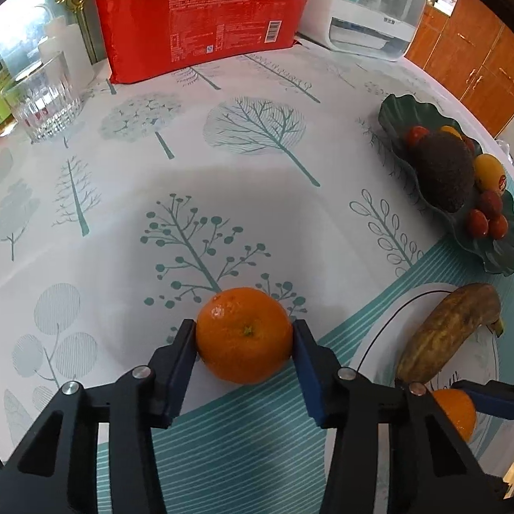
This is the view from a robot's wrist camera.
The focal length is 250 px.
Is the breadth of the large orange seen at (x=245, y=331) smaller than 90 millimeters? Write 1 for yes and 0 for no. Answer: 1
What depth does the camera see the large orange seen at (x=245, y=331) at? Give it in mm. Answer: Approx. 99 millimeters.
